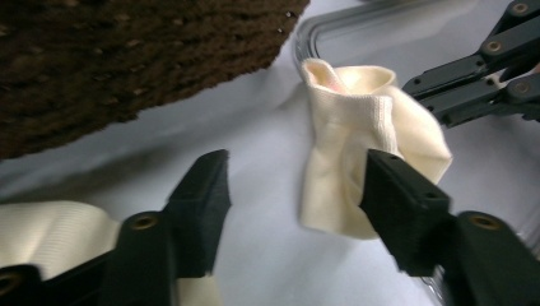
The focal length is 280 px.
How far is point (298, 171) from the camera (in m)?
0.14
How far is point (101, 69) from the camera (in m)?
0.09
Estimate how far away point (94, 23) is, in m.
0.07
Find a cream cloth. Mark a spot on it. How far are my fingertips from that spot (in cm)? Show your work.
Where the fingertips would meet: pixel (294, 171), depth ≈ 11.4 cm
Cream cloth: pixel (368, 116), depth ≈ 10.2 cm
Forward = object depth - fingertip depth = 10.2 - 11.4 = -1.2 cm
Right of the fingertips ≈ 2.7 cm
Down from the fingertips ≈ -2.1 cm
Distance = √(forward² + right² + down²) = √((-1.2)² + 2.7² + (-2.1)²) = 3.6 cm
